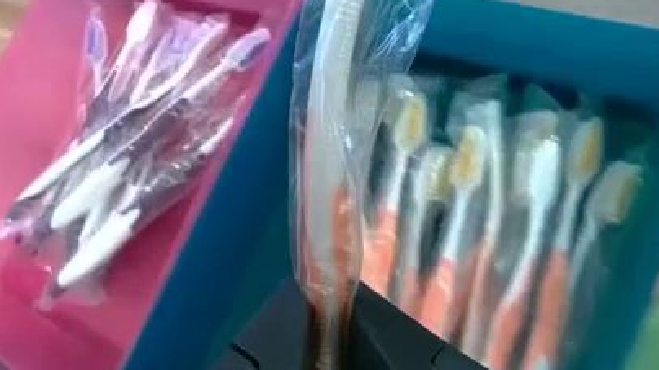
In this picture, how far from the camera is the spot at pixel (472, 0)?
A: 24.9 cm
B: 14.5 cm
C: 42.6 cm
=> A
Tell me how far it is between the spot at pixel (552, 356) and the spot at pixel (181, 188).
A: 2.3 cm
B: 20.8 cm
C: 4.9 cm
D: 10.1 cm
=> B
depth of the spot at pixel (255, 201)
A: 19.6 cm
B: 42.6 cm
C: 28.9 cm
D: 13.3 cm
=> C
